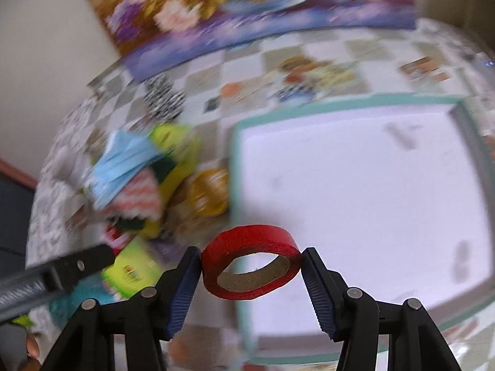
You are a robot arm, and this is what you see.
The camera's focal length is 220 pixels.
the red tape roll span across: 52mm
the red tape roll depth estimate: 104mm
